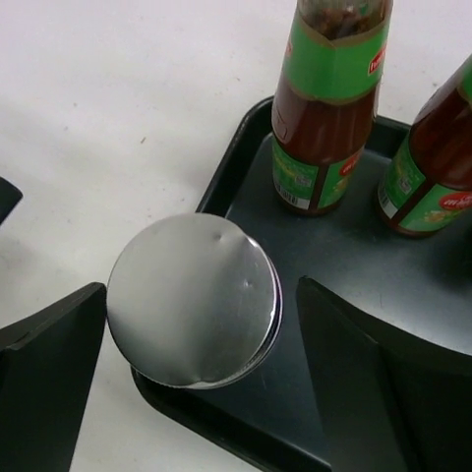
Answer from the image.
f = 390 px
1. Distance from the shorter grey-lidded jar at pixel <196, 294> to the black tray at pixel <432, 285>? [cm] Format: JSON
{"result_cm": 20.0}
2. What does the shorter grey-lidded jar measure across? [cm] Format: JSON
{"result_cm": 5.7}
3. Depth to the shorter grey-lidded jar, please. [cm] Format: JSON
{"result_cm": 12.2}
